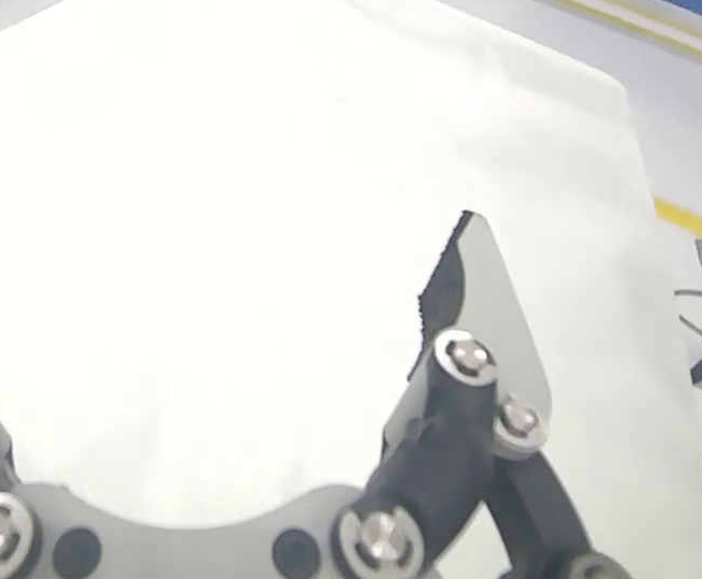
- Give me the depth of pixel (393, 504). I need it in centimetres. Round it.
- Its depth is about 7 cm.
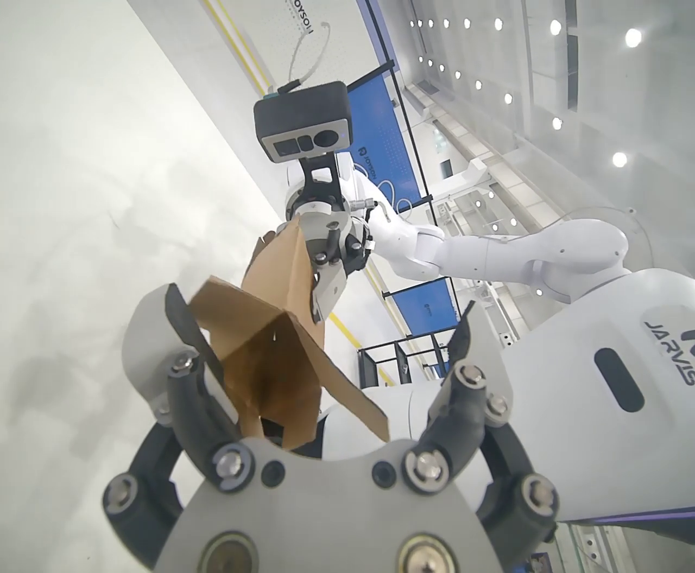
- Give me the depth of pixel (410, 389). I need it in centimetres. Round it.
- Its depth is about 47 cm.
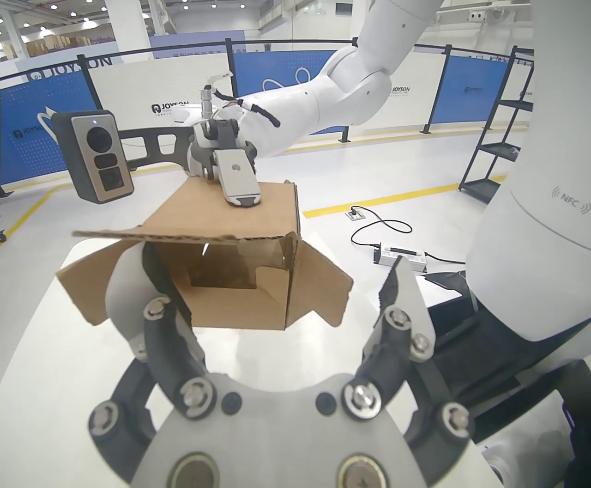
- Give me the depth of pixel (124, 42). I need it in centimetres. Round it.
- Its depth is about 275 cm.
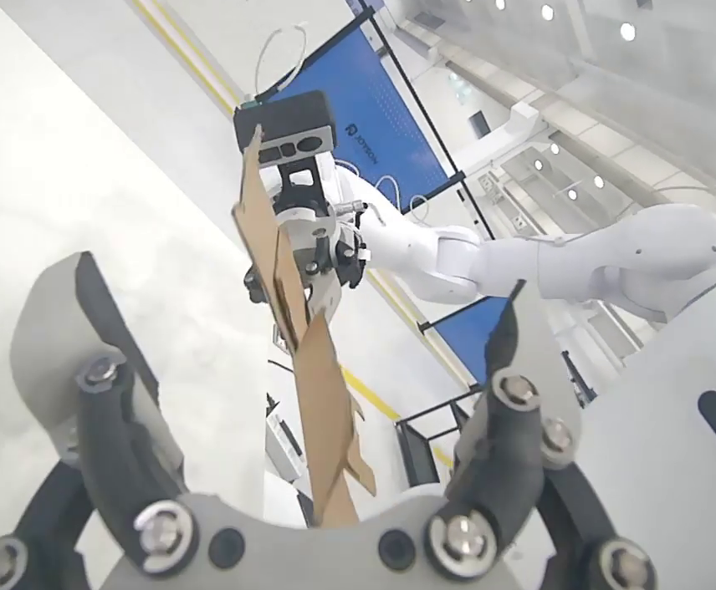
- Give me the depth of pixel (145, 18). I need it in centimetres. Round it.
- Its depth is about 226 cm.
